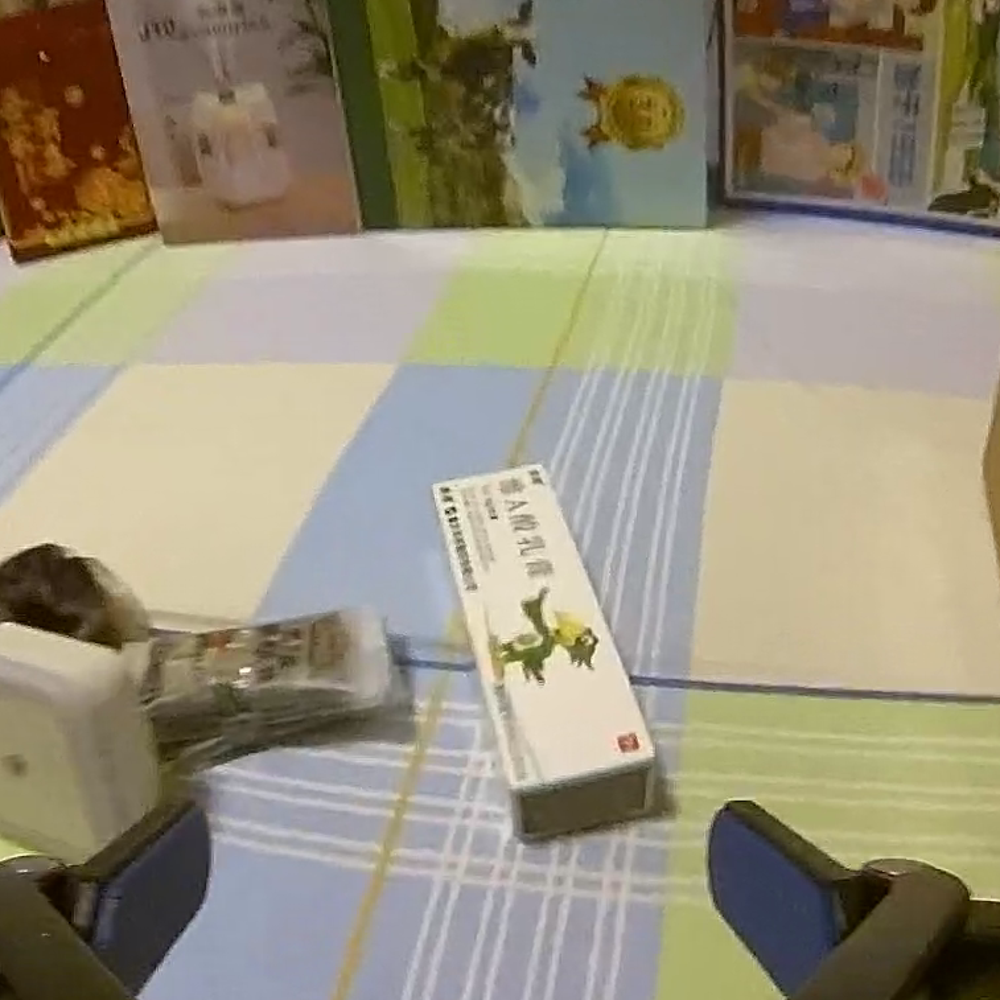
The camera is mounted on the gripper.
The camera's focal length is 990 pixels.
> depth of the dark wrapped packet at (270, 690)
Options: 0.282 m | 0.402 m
0.282 m
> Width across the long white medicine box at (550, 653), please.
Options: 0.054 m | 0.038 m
0.038 m
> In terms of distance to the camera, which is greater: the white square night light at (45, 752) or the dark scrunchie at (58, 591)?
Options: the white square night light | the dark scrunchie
the dark scrunchie
